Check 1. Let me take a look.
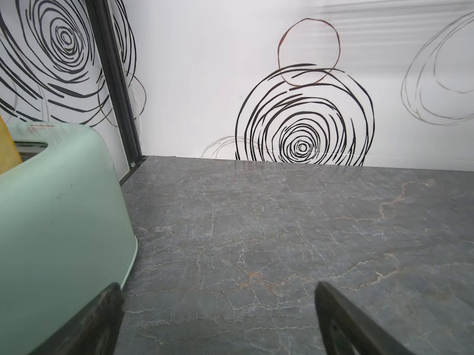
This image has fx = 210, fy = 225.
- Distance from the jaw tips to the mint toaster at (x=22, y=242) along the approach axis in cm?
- About 2.7 centimetres.
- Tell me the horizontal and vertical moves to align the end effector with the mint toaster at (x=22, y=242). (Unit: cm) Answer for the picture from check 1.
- Left: 11.4 centimetres and up: 0.1 centimetres.
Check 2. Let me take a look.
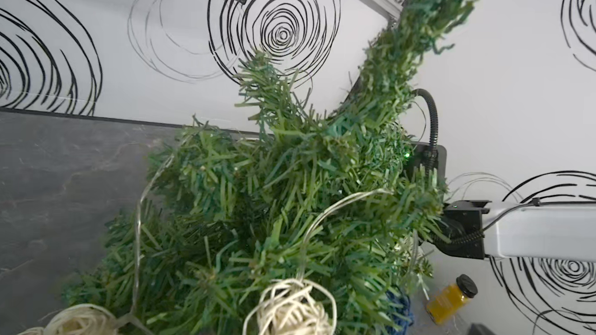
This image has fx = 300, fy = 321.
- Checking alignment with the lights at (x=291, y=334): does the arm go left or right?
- Left.
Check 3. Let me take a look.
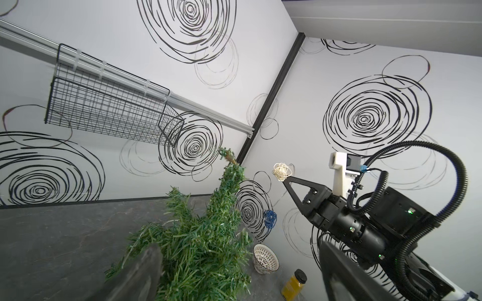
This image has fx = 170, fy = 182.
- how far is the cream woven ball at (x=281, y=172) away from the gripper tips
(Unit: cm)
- About 25.2 centimetres.
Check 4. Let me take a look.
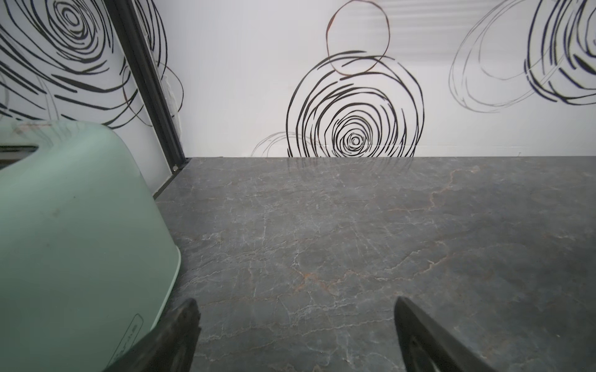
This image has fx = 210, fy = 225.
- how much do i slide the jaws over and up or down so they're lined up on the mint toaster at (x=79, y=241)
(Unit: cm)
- Left: 13.1 centimetres and up: 0.4 centimetres.
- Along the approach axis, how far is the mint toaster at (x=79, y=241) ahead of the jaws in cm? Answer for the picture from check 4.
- About 3.7 centimetres.
